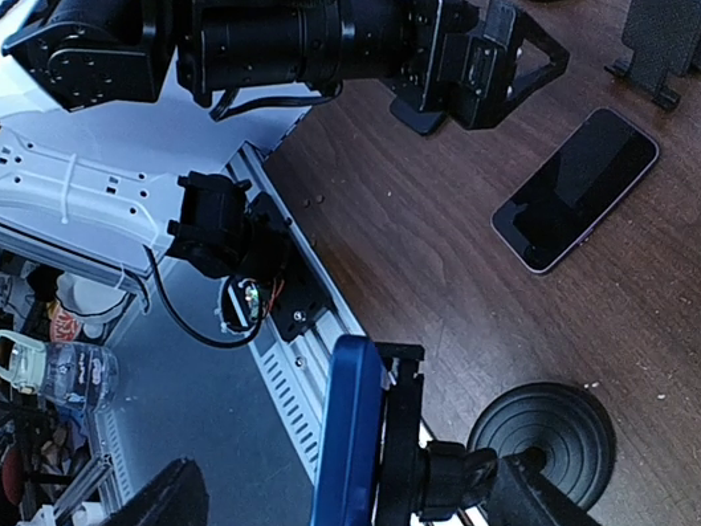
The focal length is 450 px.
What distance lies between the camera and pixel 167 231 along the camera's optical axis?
371 millimetres

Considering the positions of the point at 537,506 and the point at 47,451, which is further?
the point at 47,451

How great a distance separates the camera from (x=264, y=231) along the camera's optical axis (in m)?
0.47

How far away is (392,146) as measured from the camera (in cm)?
46.4

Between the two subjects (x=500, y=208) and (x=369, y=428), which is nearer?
(x=369, y=428)

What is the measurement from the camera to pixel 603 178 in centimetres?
31.3

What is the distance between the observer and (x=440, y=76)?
8.05 inches

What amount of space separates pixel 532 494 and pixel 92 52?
0.22m

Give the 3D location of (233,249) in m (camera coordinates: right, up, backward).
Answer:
(-0.109, 0.012, -0.411)

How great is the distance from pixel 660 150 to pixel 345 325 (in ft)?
1.07

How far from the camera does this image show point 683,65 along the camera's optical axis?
0.857 ft

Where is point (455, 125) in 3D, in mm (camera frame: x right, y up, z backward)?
(104, 135, -423)

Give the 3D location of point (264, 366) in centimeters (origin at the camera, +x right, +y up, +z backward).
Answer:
(-9.3, -11.3, -47.7)

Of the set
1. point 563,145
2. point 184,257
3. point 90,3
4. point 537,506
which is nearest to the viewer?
point 537,506

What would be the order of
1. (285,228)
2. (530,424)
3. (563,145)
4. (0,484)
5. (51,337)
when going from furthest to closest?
(0,484)
(51,337)
(285,228)
(563,145)
(530,424)

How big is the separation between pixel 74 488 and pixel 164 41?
0.83m

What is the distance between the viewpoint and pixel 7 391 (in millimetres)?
2596

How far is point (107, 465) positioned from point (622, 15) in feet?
3.02

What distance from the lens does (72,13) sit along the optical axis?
0.15 metres

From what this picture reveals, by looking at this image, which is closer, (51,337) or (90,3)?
(90,3)

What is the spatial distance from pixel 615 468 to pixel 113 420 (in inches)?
27.73

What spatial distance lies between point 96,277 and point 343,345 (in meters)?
0.66

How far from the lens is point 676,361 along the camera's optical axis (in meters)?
0.25
